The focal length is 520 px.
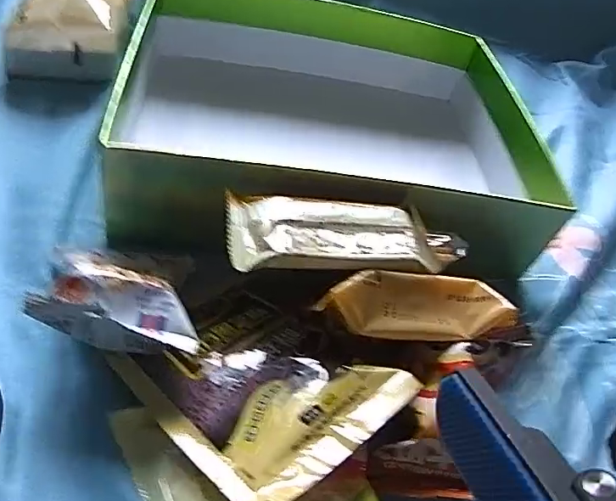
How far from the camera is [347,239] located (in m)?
0.228

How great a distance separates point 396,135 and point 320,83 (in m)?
0.078

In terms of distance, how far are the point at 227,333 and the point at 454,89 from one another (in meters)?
0.322

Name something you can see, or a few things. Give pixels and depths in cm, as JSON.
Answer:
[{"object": "tissue pack", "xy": [71, 27], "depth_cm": 31.4}]

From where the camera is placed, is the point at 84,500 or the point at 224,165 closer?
the point at 84,500

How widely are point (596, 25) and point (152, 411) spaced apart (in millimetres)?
715

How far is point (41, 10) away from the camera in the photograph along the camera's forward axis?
0.311 meters

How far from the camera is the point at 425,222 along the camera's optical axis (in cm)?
27.9

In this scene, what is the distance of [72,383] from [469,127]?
0.355 meters

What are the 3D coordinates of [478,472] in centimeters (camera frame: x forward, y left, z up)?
(9.5, -3.6, -4.5)

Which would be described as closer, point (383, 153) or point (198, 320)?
point (198, 320)

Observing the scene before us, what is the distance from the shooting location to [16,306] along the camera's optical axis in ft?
0.751

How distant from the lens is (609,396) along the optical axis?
28.9 centimetres

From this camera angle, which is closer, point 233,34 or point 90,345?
point 90,345

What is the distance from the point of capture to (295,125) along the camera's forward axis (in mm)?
373

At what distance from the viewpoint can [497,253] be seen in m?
0.308

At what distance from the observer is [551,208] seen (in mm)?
279

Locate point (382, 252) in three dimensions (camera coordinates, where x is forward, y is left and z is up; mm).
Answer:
(228, -33, -1)
